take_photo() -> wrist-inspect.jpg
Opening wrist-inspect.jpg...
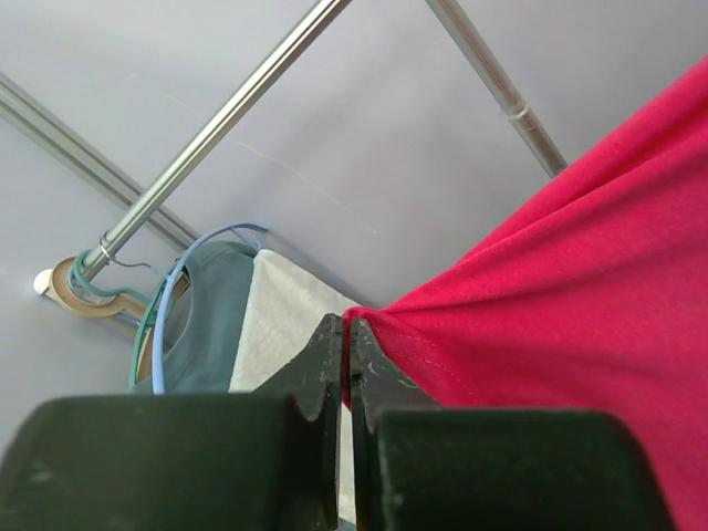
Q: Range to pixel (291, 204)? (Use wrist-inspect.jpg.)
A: 667 mm
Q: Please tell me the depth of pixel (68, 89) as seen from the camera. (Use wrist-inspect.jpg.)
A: 545 mm
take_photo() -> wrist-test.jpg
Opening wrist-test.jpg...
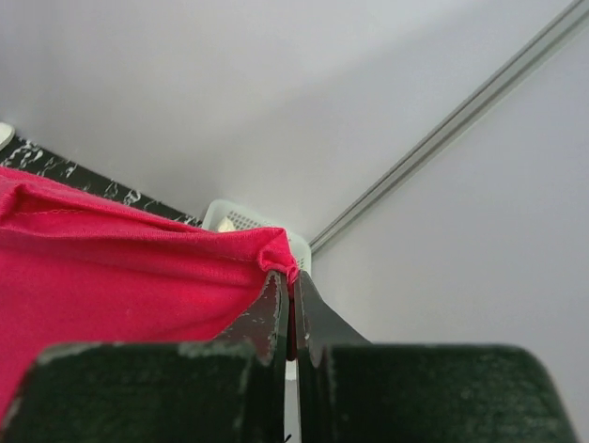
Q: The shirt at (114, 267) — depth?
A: 167 mm
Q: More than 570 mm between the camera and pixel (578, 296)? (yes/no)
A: no
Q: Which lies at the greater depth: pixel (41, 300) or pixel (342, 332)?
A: pixel (41, 300)
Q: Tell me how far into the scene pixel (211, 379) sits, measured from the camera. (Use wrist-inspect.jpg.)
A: 485 mm
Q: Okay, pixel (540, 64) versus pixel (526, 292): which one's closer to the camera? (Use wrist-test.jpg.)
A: pixel (526, 292)
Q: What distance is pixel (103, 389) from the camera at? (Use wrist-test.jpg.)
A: 31 mm
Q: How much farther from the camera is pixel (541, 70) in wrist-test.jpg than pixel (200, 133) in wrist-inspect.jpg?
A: 146 mm
